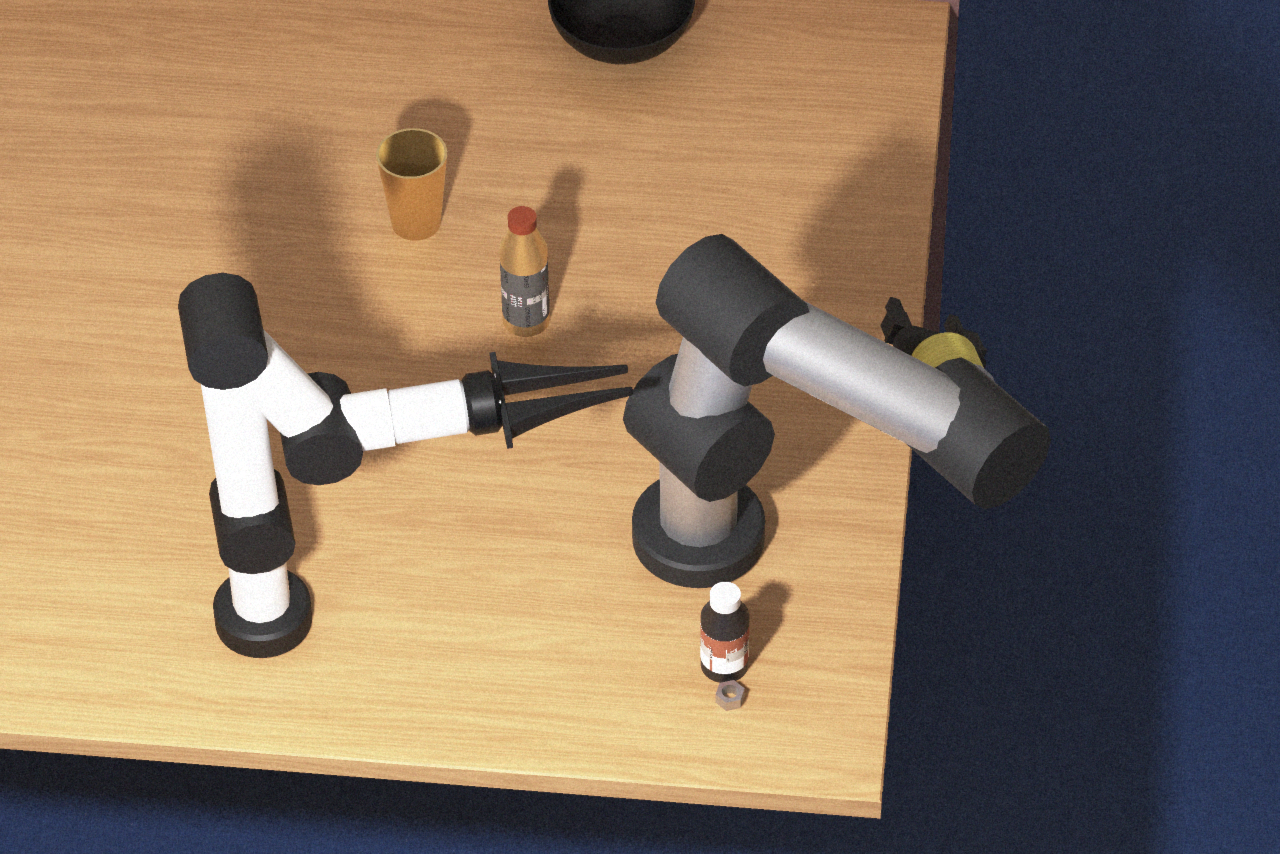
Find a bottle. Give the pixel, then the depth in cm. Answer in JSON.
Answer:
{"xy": [524, 275], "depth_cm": 465.2}

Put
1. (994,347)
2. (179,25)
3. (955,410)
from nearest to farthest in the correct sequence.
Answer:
(955,410) → (179,25) → (994,347)

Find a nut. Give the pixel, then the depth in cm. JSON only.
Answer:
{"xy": [727, 689], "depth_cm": 439.8}

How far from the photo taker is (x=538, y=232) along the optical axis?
15.227 feet

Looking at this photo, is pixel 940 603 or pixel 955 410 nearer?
pixel 955 410

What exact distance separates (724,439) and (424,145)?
24.88 inches

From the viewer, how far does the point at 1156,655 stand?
5.242m

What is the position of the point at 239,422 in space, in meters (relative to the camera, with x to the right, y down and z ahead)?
(-0.378, -0.004, 4.198)

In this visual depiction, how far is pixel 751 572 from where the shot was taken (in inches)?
177.40

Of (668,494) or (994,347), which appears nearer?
(668,494)

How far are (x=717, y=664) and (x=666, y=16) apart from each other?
0.947 m

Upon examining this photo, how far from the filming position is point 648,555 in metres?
4.485

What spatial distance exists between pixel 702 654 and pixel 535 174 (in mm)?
718

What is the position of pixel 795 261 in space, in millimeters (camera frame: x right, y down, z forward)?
(167, -178, 4792)

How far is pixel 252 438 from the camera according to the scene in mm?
4222

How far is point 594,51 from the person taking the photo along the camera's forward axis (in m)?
4.939

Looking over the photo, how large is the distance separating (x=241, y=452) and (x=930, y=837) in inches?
46.70

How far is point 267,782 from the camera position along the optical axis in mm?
5130

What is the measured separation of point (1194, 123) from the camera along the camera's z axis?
229.48 inches
